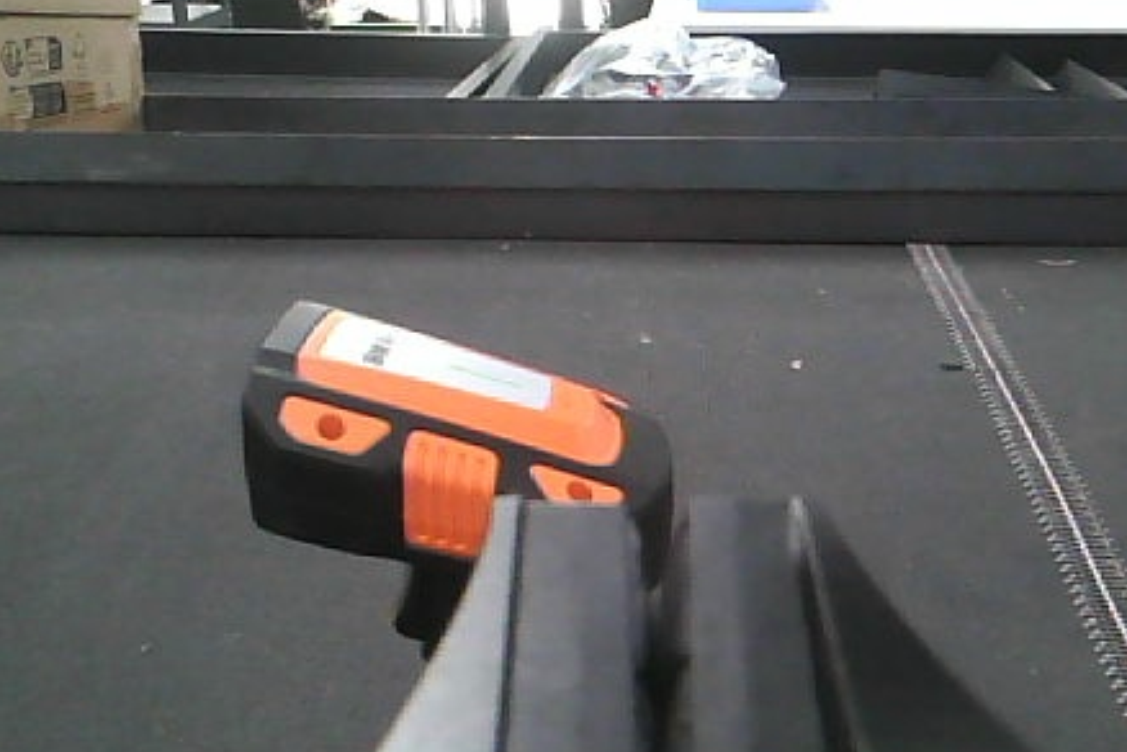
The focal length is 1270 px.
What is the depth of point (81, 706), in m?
0.465
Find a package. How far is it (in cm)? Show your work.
Location: (647, 57)
Edge pixels: (572, 60), (775, 60)
Span in pixels = 775 - 572 = 203 px
Physical span ≈ 27.3 cm
Depth = focal length · physical span / span in pixels = 1270 · 27.3 / 203 = 170.8 cm
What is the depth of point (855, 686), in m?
0.090
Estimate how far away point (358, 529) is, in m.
0.295
